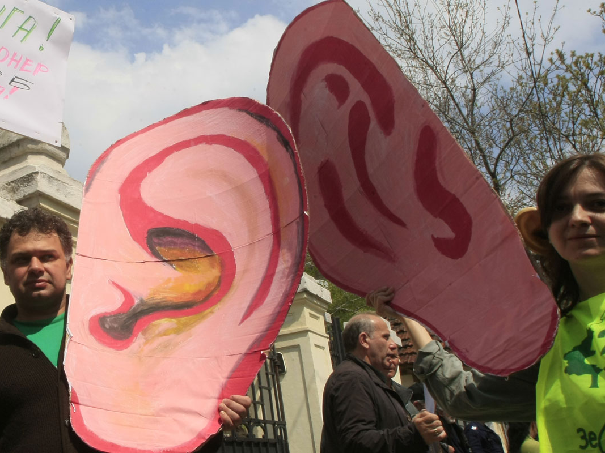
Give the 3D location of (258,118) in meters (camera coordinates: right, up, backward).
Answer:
(-0.15, 0.36, -2.20)

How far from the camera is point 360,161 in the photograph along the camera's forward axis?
210 centimetres

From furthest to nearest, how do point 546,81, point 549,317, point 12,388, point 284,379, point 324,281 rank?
point 324,281
point 546,81
point 284,379
point 12,388
point 549,317

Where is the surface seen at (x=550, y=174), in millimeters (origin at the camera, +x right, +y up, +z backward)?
(627, 131, -1660)

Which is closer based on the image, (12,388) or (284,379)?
(12,388)

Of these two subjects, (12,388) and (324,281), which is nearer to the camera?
(12,388)

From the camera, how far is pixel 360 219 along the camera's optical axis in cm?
212

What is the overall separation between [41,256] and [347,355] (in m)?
1.67

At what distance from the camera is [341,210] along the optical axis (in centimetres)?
217

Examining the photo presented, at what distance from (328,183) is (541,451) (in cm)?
109

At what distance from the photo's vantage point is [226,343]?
197 cm

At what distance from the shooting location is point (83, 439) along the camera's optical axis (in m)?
1.75

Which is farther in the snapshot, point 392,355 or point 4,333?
point 392,355

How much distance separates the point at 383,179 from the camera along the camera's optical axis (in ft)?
6.73

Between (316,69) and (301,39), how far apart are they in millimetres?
118

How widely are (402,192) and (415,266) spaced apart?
232 mm

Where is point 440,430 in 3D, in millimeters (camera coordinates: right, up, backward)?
(558, -824, -2642)

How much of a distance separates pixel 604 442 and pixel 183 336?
1205 millimetres

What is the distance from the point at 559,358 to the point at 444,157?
2.12 ft

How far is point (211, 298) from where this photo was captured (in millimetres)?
2103

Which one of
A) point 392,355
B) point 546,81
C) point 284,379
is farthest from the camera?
point 546,81

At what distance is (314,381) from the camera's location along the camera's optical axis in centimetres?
541

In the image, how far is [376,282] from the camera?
6.65 ft
